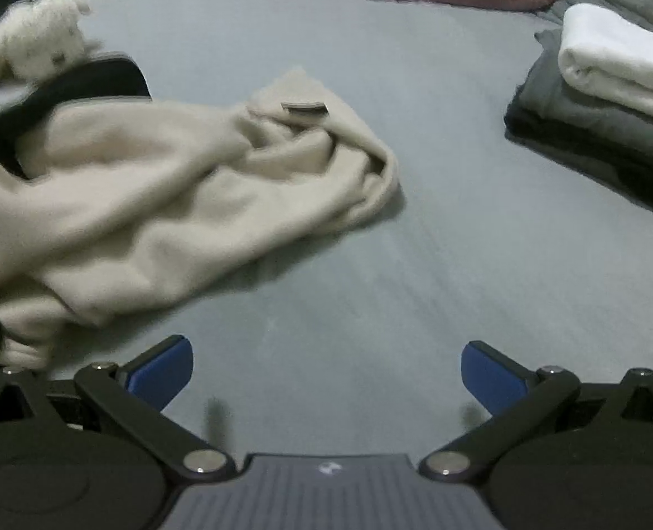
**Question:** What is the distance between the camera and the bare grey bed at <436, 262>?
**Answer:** Roughly 222 mm.

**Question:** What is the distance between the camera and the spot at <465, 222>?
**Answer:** Roughly 246 mm.

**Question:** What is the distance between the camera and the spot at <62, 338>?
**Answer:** Roughly 178 mm.

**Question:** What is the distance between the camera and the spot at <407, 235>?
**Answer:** Roughly 235 mm.

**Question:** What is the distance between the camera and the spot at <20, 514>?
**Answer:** Roughly 37 mm.

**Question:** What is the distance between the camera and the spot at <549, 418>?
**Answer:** Roughly 68 mm.

